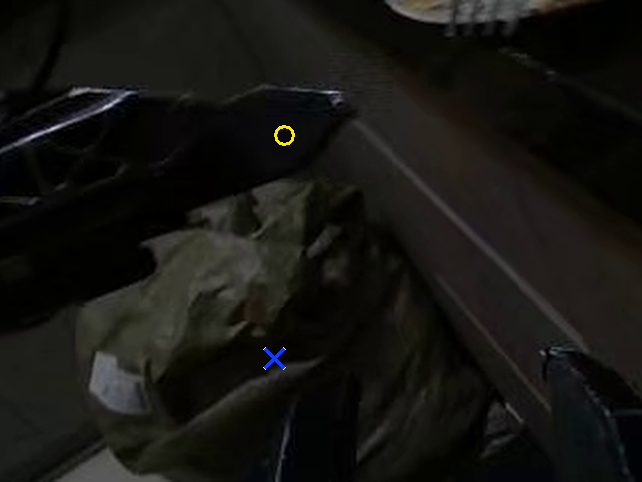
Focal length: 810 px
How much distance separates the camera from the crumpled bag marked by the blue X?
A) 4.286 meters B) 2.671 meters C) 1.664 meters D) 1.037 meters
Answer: D)
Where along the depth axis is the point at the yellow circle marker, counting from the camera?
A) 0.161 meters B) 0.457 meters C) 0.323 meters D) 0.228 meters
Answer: D)
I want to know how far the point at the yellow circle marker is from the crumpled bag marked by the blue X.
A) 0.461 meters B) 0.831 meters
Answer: B)
